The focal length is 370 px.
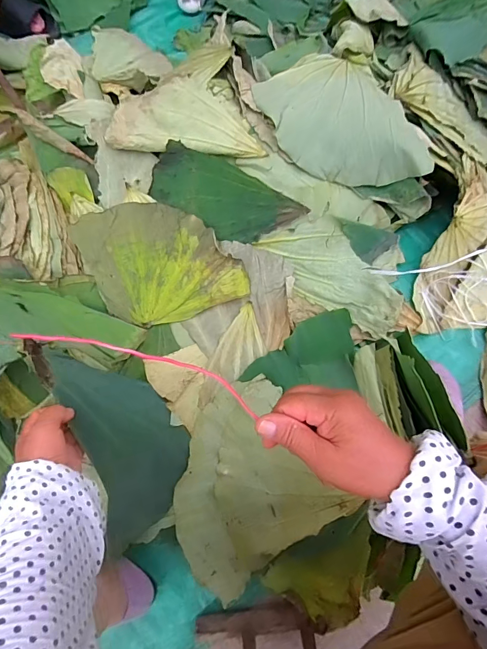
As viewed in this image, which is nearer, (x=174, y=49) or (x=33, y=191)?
(x=33, y=191)

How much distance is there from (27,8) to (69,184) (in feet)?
2.664

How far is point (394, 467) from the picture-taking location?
0.281m

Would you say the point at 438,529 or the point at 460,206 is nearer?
the point at 438,529

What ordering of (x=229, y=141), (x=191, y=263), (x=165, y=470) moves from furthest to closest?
(x=191, y=263) → (x=229, y=141) → (x=165, y=470)

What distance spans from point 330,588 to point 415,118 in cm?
95.2

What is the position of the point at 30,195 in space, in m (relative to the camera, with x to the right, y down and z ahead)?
(-0.456, -0.275, 0.800)

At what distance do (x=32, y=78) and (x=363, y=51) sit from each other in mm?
793

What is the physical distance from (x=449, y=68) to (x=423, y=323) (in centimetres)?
66.5

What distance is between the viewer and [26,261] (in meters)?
0.785

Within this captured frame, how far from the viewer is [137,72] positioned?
3.037 feet

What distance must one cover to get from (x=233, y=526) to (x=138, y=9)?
1462mm

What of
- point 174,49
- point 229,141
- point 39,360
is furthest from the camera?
point 174,49

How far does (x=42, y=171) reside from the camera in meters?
0.800

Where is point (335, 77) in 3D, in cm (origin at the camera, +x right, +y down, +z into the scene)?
(19.8, -53.4, 80.8)

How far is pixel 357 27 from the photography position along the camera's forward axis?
93.1cm

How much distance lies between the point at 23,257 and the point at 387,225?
80.3 cm

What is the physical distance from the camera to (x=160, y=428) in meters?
0.613

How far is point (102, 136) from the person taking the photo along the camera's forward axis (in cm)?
75.3

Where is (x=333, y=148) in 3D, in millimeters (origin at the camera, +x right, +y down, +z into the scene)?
(185, -364, 772)

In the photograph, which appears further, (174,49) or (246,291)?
(174,49)

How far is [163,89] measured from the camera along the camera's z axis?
30.56 inches

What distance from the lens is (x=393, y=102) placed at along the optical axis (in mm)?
817
